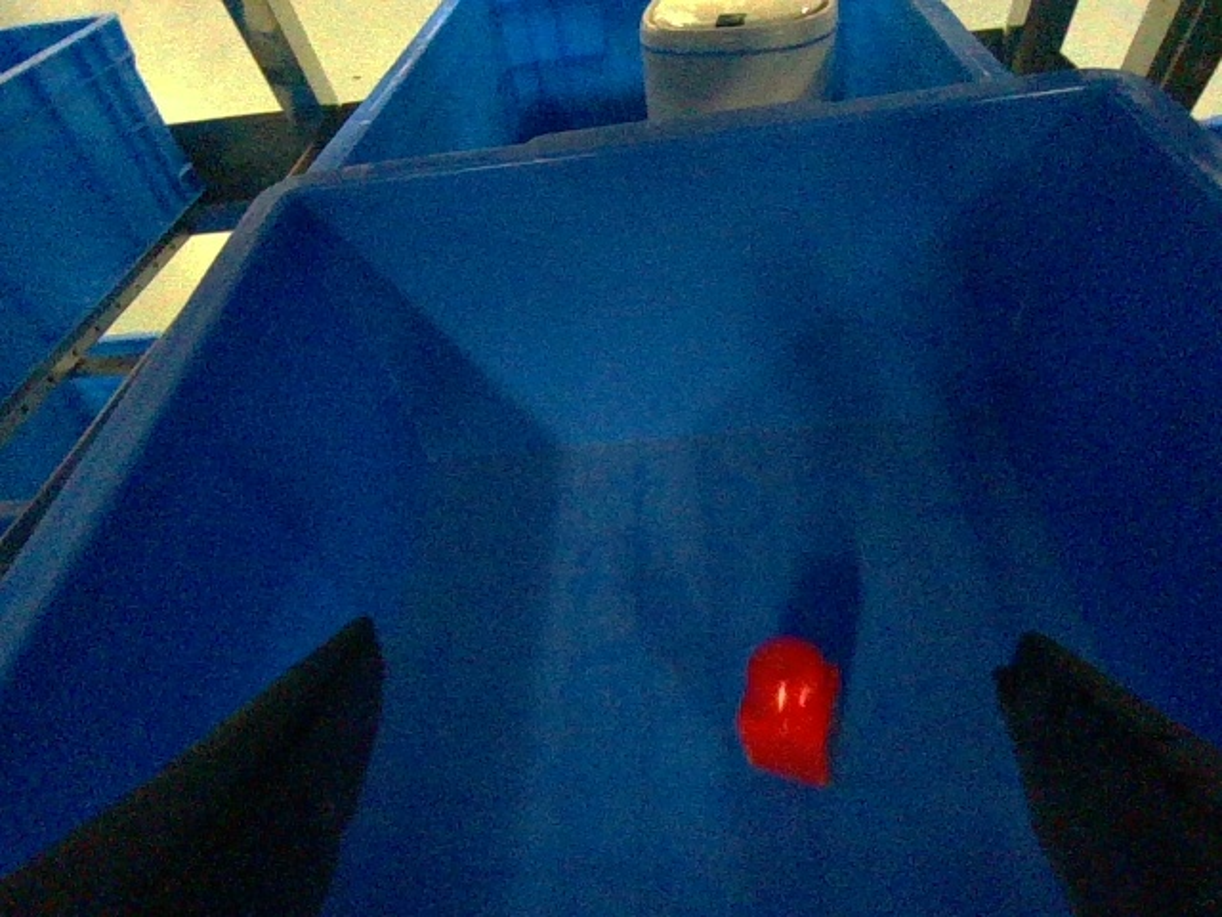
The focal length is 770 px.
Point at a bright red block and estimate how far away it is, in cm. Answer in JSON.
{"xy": [787, 709], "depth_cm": 27.0}
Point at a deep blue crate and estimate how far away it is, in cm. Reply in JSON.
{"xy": [480, 383], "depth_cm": 40.1}
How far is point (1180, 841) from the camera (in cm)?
7.2
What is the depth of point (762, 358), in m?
0.39
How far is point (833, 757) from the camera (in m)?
0.30
